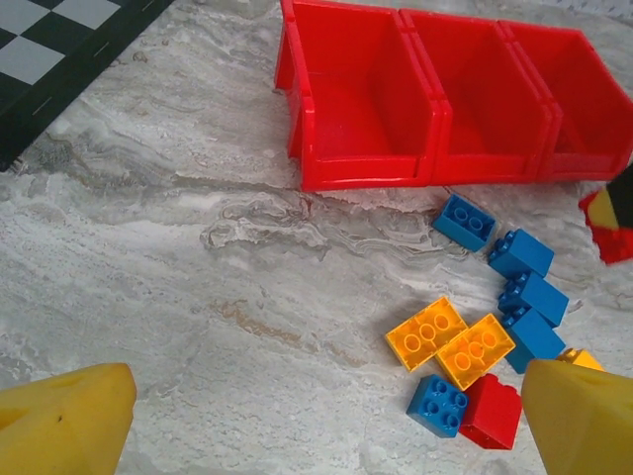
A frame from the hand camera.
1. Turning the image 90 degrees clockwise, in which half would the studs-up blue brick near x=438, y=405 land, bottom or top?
bottom
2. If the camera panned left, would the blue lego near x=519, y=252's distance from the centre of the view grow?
yes
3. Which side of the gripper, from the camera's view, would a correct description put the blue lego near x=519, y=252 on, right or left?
right
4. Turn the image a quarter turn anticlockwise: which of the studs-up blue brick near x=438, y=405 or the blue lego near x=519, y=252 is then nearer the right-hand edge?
the studs-up blue brick
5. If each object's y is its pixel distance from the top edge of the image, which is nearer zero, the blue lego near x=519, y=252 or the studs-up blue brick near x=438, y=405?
the blue lego
